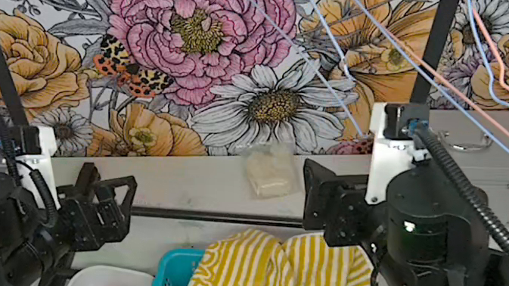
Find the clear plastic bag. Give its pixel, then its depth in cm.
(270, 167), 123.0 cm
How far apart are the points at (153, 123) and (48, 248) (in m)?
0.658
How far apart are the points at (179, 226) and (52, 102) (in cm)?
36.2
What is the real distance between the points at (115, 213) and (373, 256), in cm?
27.4
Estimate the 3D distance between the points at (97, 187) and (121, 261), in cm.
47.9
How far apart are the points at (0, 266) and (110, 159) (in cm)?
77.2
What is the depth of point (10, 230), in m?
0.521
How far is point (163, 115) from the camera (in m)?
1.186
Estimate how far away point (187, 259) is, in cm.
96.6
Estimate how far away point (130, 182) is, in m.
0.669
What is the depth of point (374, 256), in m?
0.511
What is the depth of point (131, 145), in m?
1.253
